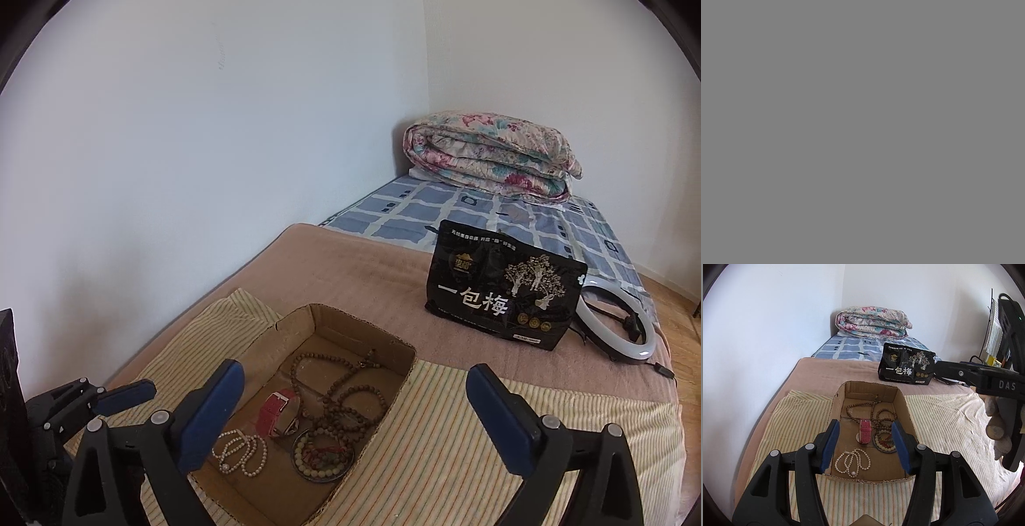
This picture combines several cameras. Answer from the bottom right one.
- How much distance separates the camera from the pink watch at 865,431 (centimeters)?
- Somewhere near 23.7cm.
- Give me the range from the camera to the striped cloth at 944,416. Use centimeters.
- It's 35.5cm away.
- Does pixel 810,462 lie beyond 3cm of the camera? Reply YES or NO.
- YES
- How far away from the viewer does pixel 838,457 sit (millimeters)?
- I'd say 230mm.
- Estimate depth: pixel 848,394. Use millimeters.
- The camera is 376mm from pixel 848,394.
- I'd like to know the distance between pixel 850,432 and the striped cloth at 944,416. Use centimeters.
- roughly 31.4cm
